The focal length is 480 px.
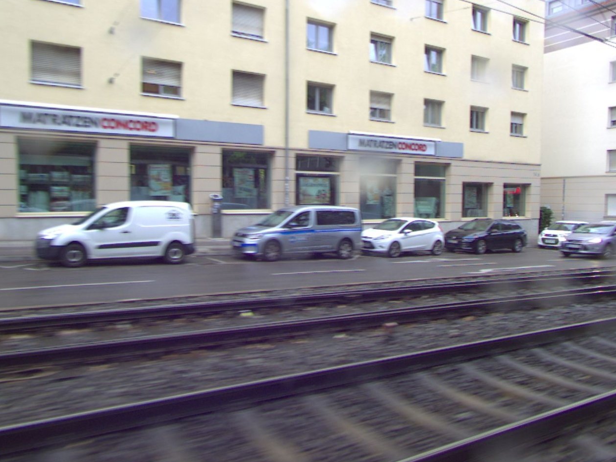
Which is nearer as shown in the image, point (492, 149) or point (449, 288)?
point (449, 288)

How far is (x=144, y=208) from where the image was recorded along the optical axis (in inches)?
526

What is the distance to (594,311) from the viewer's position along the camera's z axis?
7.15 meters

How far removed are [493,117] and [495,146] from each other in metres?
1.64

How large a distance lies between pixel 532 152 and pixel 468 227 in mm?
13773

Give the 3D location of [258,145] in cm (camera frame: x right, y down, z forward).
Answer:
(-222, -360, 2107)

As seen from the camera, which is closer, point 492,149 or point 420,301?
point 420,301

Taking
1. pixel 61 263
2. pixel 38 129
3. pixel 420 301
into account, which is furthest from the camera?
pixel 38 129

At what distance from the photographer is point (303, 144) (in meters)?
22.0

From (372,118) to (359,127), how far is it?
1261mm

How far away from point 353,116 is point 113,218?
1405 centimetres

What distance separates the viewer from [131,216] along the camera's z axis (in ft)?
43.1

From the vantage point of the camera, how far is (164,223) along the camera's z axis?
13635 millimetres

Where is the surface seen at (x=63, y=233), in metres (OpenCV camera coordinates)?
(-6.38, 0.07, 12.21)

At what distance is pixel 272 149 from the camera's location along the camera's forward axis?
69.8ft

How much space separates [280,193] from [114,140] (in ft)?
24.3

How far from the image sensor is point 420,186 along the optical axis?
6643 cm

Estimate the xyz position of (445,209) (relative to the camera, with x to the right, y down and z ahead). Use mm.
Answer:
(7705, -1210, 27839)

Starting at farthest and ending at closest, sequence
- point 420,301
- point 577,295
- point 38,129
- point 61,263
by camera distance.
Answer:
point 38,129 → point 61,263 → point 577,295 → point 420,301

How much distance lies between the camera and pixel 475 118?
29784 mm

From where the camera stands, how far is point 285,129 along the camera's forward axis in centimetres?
2153

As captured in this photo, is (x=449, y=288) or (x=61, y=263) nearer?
(x=449, y=288)

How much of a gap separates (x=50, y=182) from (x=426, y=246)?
3346 cm
